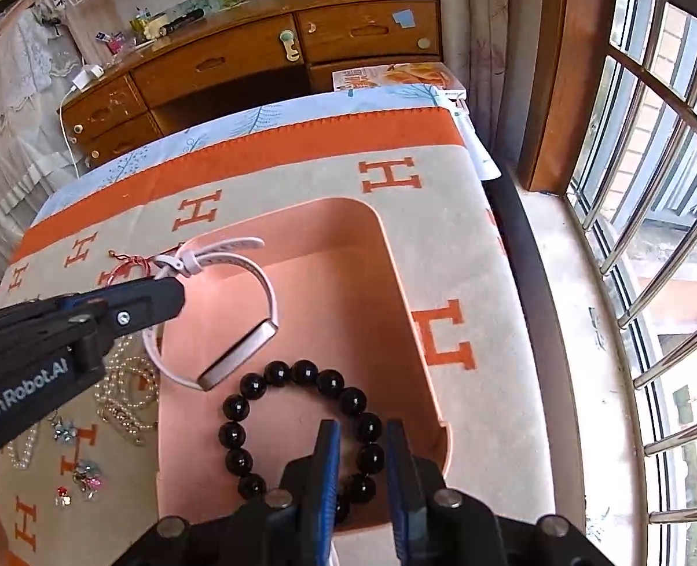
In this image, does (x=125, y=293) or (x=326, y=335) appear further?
(x=326, y=335)

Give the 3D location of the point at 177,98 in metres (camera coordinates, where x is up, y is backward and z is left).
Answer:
(0.559, -0.851, 0.494)

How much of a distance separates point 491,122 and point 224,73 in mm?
721

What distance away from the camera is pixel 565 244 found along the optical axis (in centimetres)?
64.2

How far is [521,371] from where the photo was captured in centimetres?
17.3

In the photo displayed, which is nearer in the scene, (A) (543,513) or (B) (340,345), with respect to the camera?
(A) (543,513)

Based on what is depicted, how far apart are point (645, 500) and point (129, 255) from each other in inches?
30.10

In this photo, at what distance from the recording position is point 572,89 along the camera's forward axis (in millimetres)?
506

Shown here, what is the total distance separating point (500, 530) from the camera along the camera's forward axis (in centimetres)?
5.8

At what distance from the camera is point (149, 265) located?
0.272 m

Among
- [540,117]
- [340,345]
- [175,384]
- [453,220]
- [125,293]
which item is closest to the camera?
[125,293]

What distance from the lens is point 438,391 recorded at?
0.175 m

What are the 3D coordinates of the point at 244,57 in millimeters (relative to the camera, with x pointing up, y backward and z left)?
(599, -760, 268)

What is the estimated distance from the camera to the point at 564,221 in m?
0.680

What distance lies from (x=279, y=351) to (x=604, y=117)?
2.455 feet

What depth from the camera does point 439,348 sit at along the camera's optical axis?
0.189m

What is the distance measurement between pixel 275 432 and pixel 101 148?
4.074 feet
